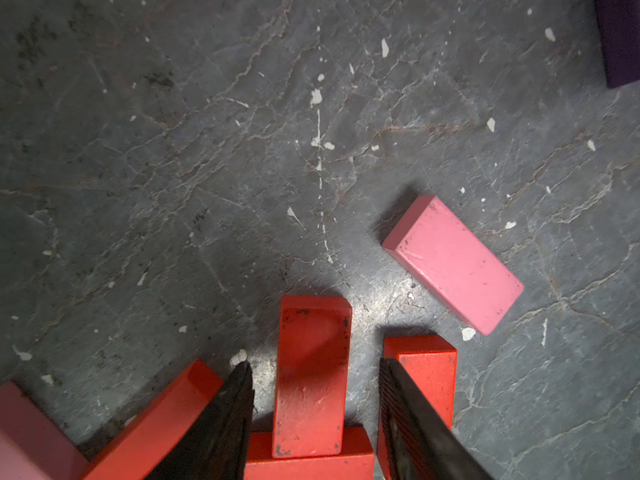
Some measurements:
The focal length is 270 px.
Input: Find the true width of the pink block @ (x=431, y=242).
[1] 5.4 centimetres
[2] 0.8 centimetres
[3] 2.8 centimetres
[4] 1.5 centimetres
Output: [3] 2.8 centimetres
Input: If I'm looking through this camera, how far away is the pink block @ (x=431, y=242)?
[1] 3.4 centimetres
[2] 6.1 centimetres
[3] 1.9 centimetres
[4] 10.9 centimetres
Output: [4] 10.9 centimetres
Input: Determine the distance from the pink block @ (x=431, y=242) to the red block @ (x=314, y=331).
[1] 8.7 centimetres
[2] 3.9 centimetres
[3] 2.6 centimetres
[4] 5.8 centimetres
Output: [4] 5.8 centimetres
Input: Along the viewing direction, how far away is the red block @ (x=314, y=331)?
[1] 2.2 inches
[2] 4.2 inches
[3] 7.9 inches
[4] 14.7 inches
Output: [2] 4.2 inches
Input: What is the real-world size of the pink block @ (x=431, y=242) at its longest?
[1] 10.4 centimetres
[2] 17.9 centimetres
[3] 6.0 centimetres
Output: [3] 6.0 centimetres
